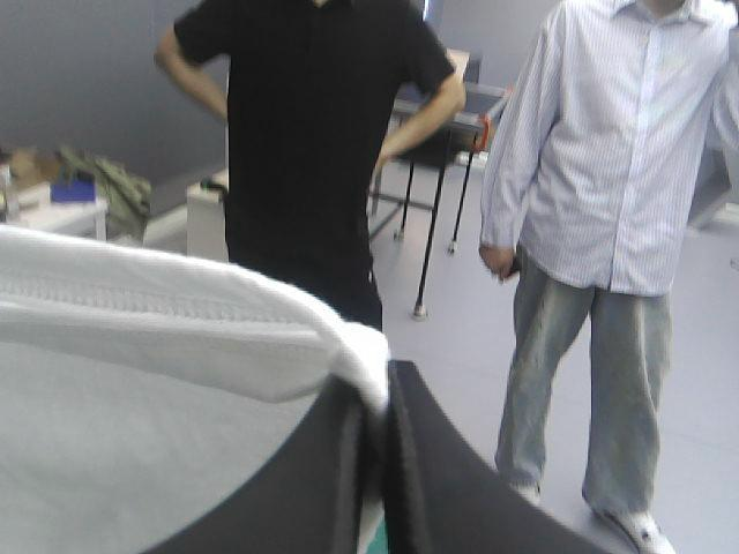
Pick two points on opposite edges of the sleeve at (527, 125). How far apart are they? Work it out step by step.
Real size ≈ 10.1 cm
Edge pixels: (502, 117), (548, 132)
Apparent size = √((548 - 502)² + (132 - 117)²) = 48 px
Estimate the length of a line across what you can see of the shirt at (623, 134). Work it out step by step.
Real size ≈ 38.8 cm
Edge pixels: (515, 90), (698, 164)
Apparent size = √((698 - 515)² + (164 - 90)²) = 197 px
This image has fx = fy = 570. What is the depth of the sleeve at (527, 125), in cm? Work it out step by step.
Depth = focal length · real size / apparent size = 570 · 10.1 / 48 = 119.9 cm
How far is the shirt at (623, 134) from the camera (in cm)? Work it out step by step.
Depth = focal length · real size / apparent size = 570 · 38.8 / 197 = 112.3 cm
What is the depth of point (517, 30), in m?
4.249
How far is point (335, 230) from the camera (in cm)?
130.5
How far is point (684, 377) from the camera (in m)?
2.558
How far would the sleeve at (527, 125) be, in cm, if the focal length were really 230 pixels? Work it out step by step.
Depth = focal length · real size / apparent size = 230 · 10.1 / 48 = 48.4 cm
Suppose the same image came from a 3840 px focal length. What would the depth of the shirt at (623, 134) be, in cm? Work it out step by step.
Depth = focal length · real size / apparent size = 3840 · 38.8 / 197 = 756.3 cm
